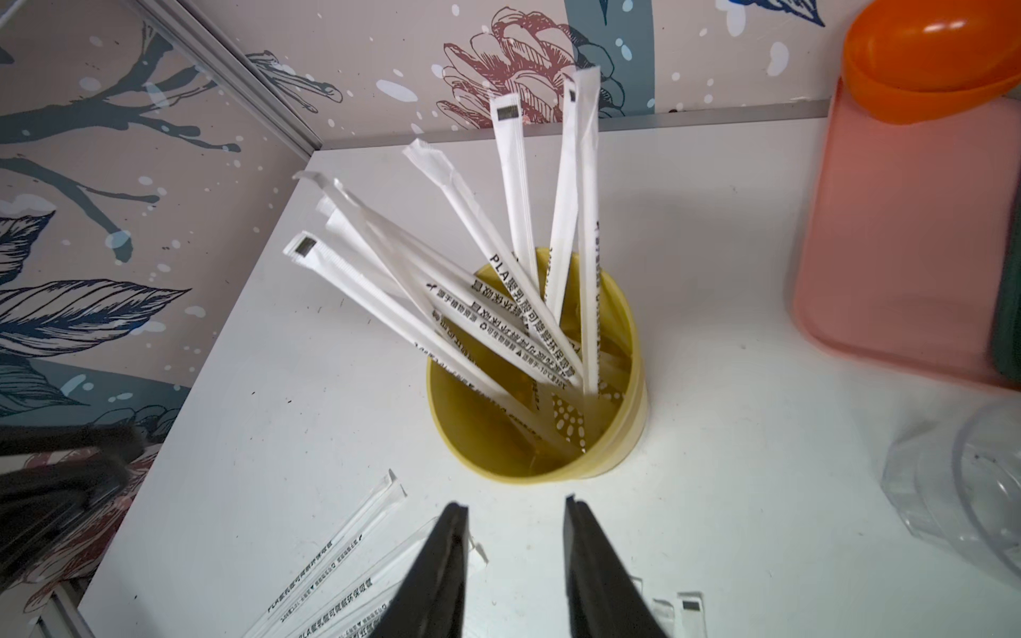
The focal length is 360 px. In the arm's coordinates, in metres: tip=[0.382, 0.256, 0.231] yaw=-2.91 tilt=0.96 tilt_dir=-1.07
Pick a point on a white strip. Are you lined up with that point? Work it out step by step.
White strip: pixel (565, 204)
Where the gripper would land if it went straight down: (613, 506)
Offset right in the image ≈ 0.012 m (measured parallel to the ground, though from here the point appears left of the landing spot)
Offset up in the image ≈ 0.122 m
Image right, in the arm's axes = (cos(yaw), sin(yaw)) = (cos(-2.91), sin(-2.91)) = (-0.973, -0.230)
Image up, in the arm's axes = (-sin(yaw), cos(yaw)) = (0.230, -0.973)
Move = offset right · image right + offset up · image up = 0.012 · (-0.973, -0.230) + 0.122 · (0.230, -0.973) = (0.016, -0.121) m
New position = tip + move = (0.382, 0.256) + (0.016, -0.121) = (0.398, 0.135) m
Length of the move = √(0.016² + (-0.121)²) = 0.122 m
Lined up (within 0.02 m)? 0.122 ≥ 0.02, so no
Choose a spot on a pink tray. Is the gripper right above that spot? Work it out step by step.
Pink tray: pixel (909, 224)
Where the gripper would land if it went straight down: (613, 506)
Offset right in the image ≈ 0.240 m
Offset up in the image ≈ 0.182 m
Image right, in the arm's axes = (cos(yaw), sin(yaw)) = (cos(-2.91), sin(-2.91)) = (-0.973, -0.230)
Image up, in the arm's axes = (-sin(yaw), cos(yaw)) = (0.230, -0.973)
Move = offset right · image right + offset up · image up = 0.240 · (-0.973, -0.230) + 0.182 · (0.230, -0.973) = (-0.192, -0.232) m
New position = tip + move = (0.382, 0.256) + (-0.192, -0.232) = (0.190, 0.024) m
Length of the move = √((-0.192)² + (-0.232)²) = 0.301 m
Lined up (within 0.02 m)? 0.301 ≥ 0.02, so no
